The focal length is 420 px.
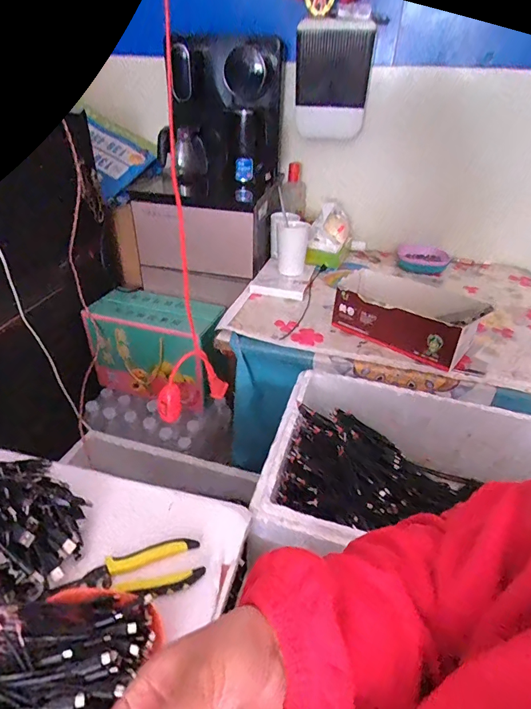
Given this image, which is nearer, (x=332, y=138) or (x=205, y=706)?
(x=205, y=706)

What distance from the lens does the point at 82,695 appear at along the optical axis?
332 mm

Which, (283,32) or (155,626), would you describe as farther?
(283,32)

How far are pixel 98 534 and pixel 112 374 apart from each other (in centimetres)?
65.9

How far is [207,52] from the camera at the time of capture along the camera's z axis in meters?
0.924

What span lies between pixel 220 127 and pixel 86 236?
420mm

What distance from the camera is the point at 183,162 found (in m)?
1.063

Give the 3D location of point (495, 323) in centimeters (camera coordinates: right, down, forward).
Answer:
(47.9, -6.4, 87.4)

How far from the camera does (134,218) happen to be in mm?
1030

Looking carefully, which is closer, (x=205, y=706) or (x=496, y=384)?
(x=205, y=706)

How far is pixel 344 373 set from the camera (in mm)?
779

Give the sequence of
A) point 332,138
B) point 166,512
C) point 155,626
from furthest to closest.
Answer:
1. point 332,138
2. point 166,512
3. point 155,626

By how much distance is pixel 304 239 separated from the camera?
1.024 m

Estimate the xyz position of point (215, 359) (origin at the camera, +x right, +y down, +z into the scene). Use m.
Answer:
(-0.125, 0.014, 1.051)

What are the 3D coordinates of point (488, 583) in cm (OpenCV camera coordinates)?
(14.0, 14.4, 26.3)

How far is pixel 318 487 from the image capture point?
0.613 meters

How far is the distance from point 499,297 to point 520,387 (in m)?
0.340

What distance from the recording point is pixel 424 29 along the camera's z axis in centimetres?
88.5

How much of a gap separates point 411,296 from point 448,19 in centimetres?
55.5

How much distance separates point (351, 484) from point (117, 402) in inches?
29.36

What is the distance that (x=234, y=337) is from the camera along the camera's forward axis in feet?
2.683

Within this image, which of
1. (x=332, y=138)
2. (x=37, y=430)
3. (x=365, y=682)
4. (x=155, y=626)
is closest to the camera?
(x=365, y=682)

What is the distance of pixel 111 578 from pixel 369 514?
33.9cm
